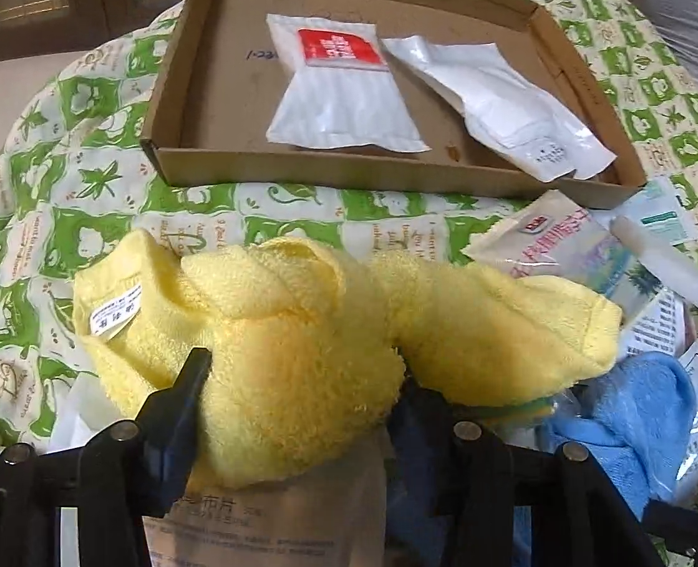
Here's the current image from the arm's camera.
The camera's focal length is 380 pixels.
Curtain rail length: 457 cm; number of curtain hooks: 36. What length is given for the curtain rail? 457 cm
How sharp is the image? Slightly soft, but objects are recognizable
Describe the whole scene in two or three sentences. A black gripper is at a bunched yellow towel above a surface covered with green and white patterned fabric. Behind it is a shallow cardboard box with white packets in it. Various packages and a blue cloth lie to the right.
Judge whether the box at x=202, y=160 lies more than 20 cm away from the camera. no
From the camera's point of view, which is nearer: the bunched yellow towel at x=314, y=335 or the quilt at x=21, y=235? the bunched yellow towel
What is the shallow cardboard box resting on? The cardboard box is resting on the green and white patterned fabric.
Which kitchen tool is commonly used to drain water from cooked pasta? A colander
